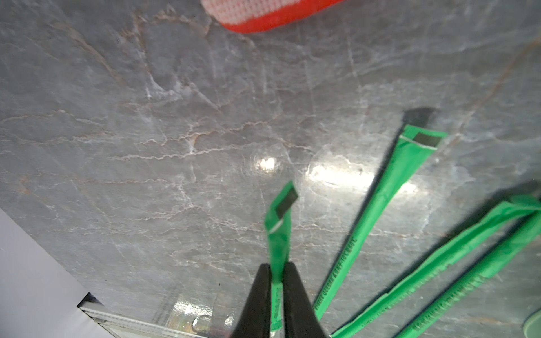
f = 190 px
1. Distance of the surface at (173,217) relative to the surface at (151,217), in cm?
Around 2.0cm.
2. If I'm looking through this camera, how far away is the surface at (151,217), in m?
Around 0.149m.
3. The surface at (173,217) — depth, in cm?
Around 14.5cm.
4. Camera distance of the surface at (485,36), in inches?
Around 2.4in.
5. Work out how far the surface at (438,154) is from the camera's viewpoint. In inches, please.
Around 3.4in.
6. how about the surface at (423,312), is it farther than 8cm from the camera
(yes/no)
Yes.
